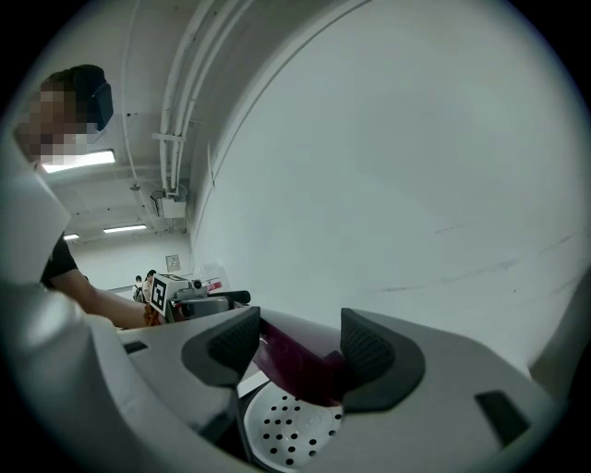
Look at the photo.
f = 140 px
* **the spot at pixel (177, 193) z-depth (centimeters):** 195.8
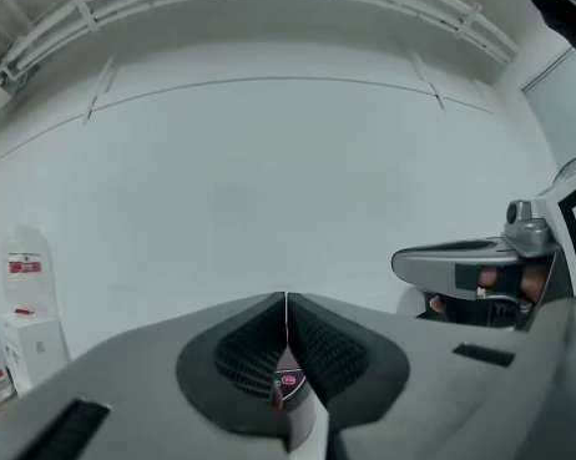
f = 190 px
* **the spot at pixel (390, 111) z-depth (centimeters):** 88.7
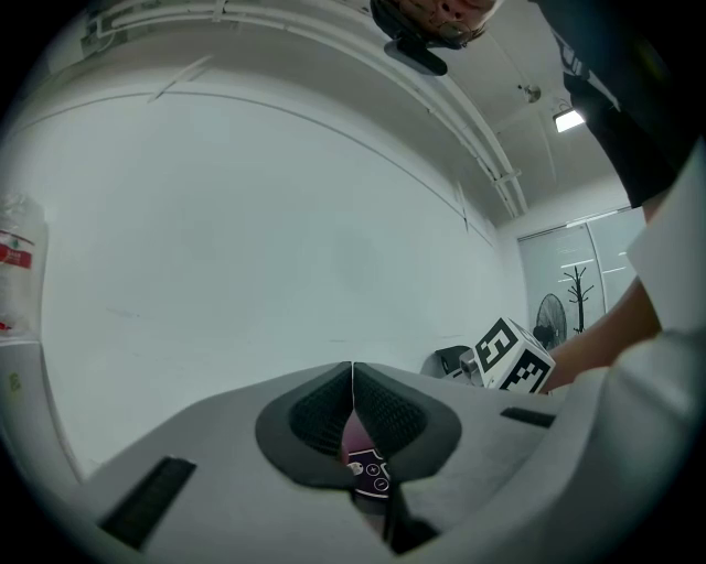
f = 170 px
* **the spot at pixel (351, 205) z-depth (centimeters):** 72.8
